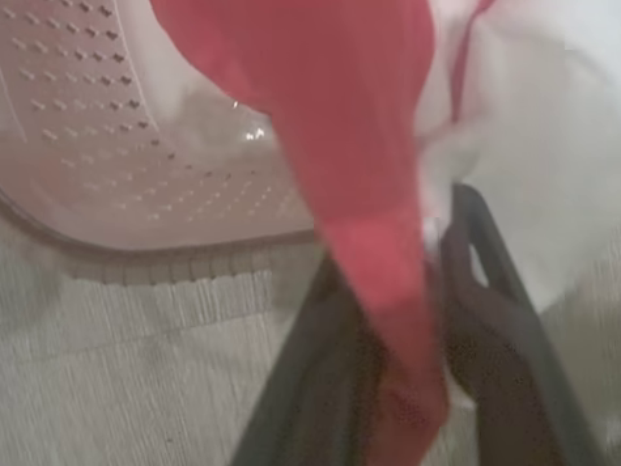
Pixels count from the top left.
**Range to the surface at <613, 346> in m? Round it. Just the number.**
0.42

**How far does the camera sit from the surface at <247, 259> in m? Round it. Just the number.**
0.23

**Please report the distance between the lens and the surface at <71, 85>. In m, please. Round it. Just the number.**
0.31

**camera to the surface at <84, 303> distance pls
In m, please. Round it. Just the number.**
0.41

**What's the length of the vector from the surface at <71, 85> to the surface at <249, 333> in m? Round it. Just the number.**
0.18

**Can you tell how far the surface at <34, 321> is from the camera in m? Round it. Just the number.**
0.41

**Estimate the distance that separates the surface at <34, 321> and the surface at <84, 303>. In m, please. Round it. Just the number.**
0.03

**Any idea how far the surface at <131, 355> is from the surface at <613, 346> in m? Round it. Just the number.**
0.31

